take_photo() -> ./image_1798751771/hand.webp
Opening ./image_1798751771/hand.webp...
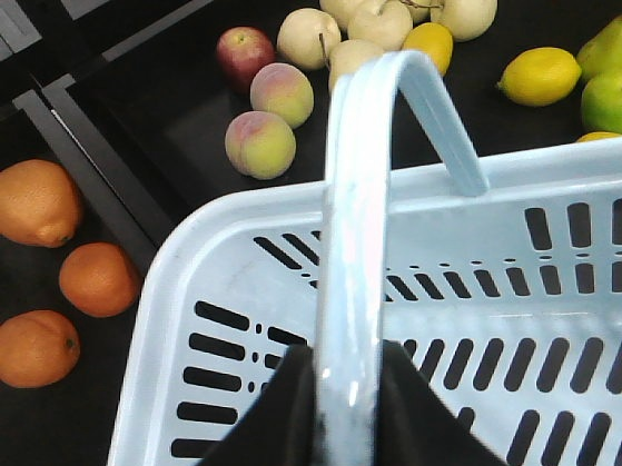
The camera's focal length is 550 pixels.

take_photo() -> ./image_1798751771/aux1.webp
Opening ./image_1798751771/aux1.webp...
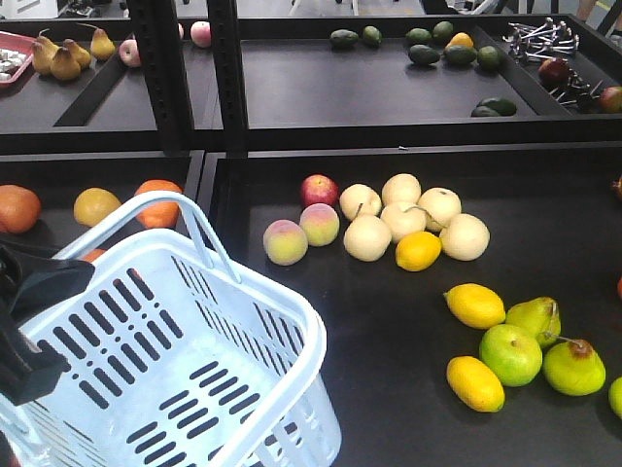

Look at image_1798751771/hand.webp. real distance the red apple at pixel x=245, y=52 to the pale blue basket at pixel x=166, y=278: 48.3 centimeters.
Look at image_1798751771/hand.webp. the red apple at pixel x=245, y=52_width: 6.7 centimeters.
